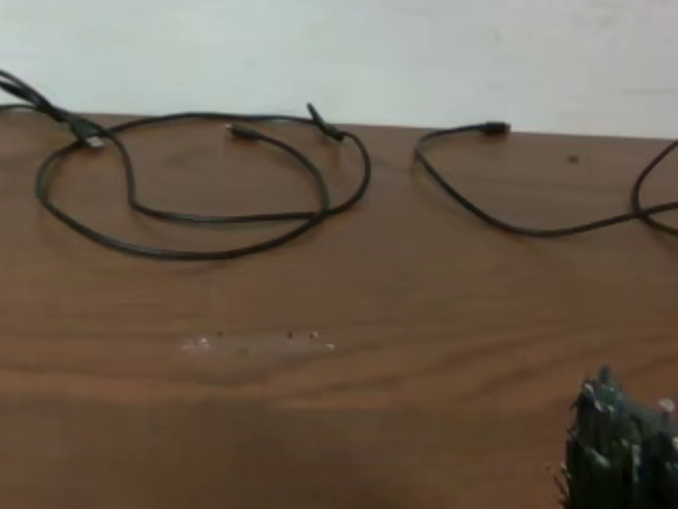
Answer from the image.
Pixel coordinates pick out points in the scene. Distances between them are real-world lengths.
From the spot at pixel (21, 209), how far is the spot at pixel (359, 62)? Roughly is fine. Answer: ~33cm
From the spot at pixel (435, 378), how far is the spot at pixel (322, 291)? Roughly is fine. Answer: ~9cm
From the spot at pixel (493, 38), how far is the spot at pixel (396, 134)? Roughly is fine. Answer: ~12cm
Has the spot at pixel (322, 291) got more than 30cm of space between it and the camera? Yes or no? Answer: yes
What's the z-distance of the spot at pixel (359, 62) from the camera? Roughly is fine. Answer: ~62cm
What's the camera depth reading for the spot at pixel (396, 134)? Roughly is fine. Answer: ~64cm
